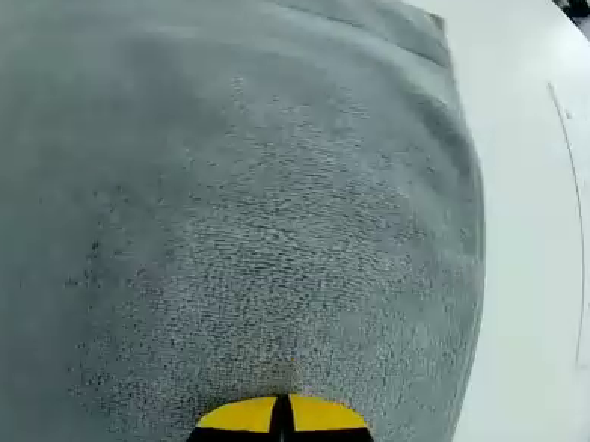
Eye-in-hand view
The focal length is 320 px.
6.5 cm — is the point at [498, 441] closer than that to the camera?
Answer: no
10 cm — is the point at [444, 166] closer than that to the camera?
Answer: no
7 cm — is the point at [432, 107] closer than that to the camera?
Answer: no
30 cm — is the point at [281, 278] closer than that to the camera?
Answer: yes
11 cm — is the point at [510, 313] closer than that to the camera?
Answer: no
